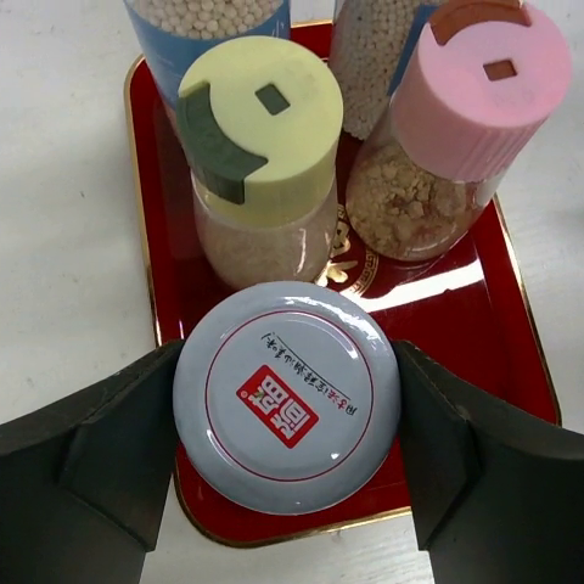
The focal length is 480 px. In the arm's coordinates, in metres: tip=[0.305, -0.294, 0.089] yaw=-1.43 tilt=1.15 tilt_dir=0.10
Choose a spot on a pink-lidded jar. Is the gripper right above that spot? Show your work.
Pink-lidded jar: pixel (487, 78)
Where the gripper would land: (288, 351)
Offset right in the image ~ 0.056 m
Offset up in the image ~ 0.075 m
Image right, in the arm's axes = (cos(yaw), sin(yaw)) = (cos(-1.43), sin(-1.43)) = (0.140, -0.990)
Image up, in the arm's axes = (-sin(yaw), cos(yaw)) = (0.990, 0.140)
Move = offset right * image right + offset up * image up = 0.056 * (0.140, -0.990) + 0.075 * (0.990, 0.140) = (0.082, -0.045) m
New position = tip + move = (0.305, -0.294) + (0.082, -0.045) = (0.387, -0.339) m
Length of the move = sqrt(0.082**2 + (-0.045)**2) = 0.094 m
Lined up (within 0.02 m)? 0.094 >= 0.02, so no
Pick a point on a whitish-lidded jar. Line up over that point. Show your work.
Whitish-lidded jar: pixel (259, 102)
Where the gripper would land: (288, 351)
Offset right in the image ~ -0.009 m
Offset up in the image ~ 0.063 m
Image right, in the arm's axes = (cos(yaw), sin(yaw)) = (cos(-1.43), sin(-1.43)) = (0.140, -0.990)
Image up, in the arm's axes = (-sin(yaw), cos(yaw)) = (0.990, 0.140)
Move = offset right * image right + offset up * image up = -0.009 * (0.140, -0.990) + 0.063 * (0.990, 0.140) = (0.061, 0.018) m
New position = tip + move = (0.305, -0.294) + (0.061, 0.018) = (0.366, -0.276) m
Length of the move = sqrt(0.061**2 + 0.018**2) = 0.064 m
Lined up before the move (within 0.02 m)? 0.064 >= 0.02, so no
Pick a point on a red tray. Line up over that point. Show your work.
Red tray: pixel (460, 304)
Where the gripper would land: (288, 351)
Offset right in the image ~ 0.088 m
Offset up in the image ~ 0.035 m
Image right, in the arm's axes = (cos(yaw), sin(yaw)) = (cos(-1.43), sin(-1.43)) = (0.140, -0.990)
Image up, in the arm's axes = (-sin(yaw), cos(yaw)) = (0.990, 0.140)
Move = offset right * image right + offset up * image up = 0.088 * (0.140, -0.990) + 0.035 * (0.990, 0.140) = (0.047, -0.082) m
New position = tip + move = (0.305, -0.294) + (0.047, -0.082) = (0.352, -0.376) m
Length of the move = sqrt(0.047**2 + (-0.082)**2) = 0.095 m
Lined up before the move (within 0.02 m)? 0.095 >= 0.02, so no
